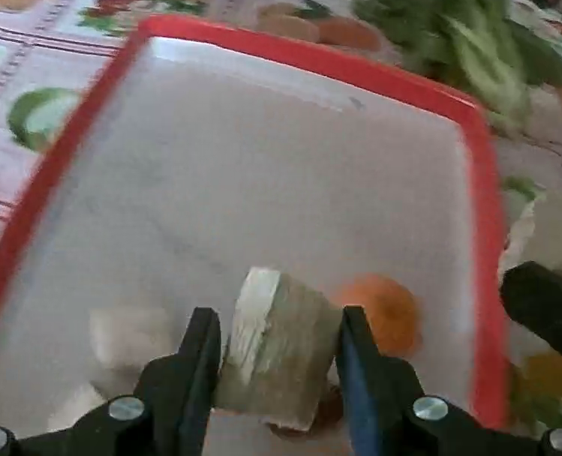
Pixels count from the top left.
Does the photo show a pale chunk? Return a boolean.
True
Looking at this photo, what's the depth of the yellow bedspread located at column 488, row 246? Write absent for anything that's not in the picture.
absent
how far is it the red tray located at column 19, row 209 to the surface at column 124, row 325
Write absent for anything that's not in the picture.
6.8 cm
